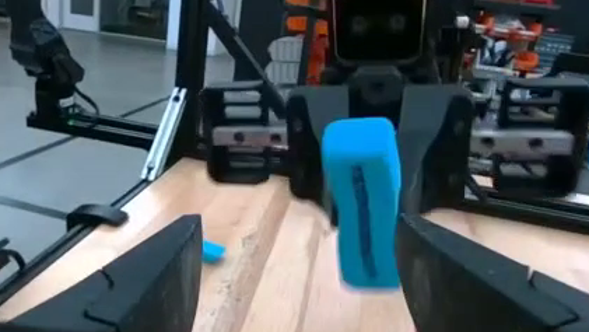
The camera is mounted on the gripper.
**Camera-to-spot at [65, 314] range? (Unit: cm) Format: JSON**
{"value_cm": 5.8}

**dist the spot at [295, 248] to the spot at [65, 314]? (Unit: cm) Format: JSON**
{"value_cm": 43.8}

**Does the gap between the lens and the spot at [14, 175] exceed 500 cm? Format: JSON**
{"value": false}

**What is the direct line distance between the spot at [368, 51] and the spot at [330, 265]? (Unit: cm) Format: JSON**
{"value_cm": 28.9}

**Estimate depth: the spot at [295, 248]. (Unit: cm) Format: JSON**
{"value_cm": 48.9}

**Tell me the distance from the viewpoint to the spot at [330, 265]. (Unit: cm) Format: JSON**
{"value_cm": 47.1}

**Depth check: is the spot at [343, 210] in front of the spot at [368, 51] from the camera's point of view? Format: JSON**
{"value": true}

